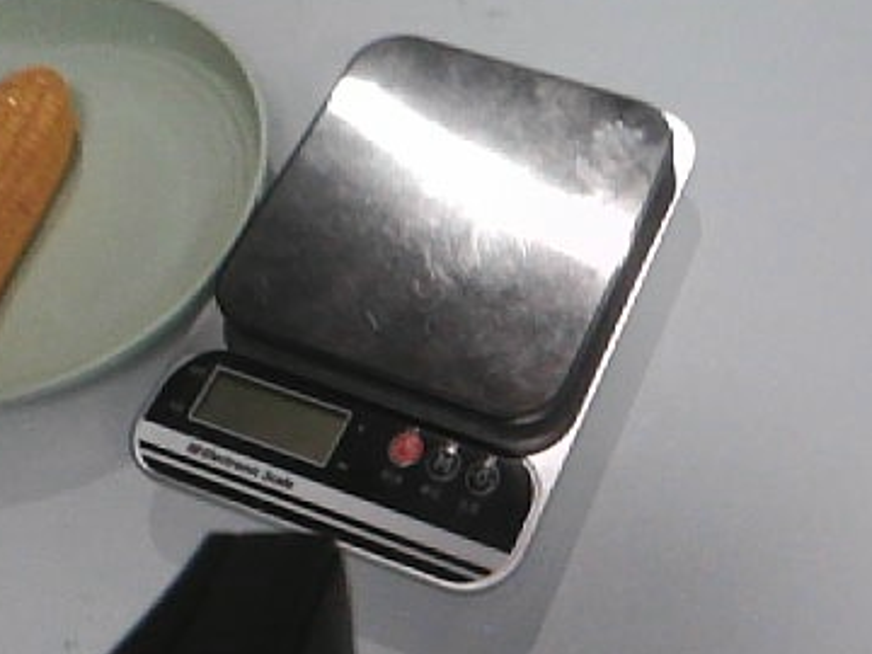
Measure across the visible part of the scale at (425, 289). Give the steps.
Physical size ≈ 14.2 cm
Edges: (248, 224), (599, 376)
Size in the image = √((599 - 248)² + (376 - 224)²) = 382 px
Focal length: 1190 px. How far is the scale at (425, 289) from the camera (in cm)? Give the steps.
Distance = focal length × physical size / size in the image = 1190 × 14.2 / 382 = 44.2 cm
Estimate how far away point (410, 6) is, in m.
0.55
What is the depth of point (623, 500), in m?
0.42
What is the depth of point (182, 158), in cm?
49.6
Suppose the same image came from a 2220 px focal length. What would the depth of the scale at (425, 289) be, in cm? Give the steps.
Distance = focal length × physical size / size in the image = 2220 × 14.2 / 382 = 82.5 cm
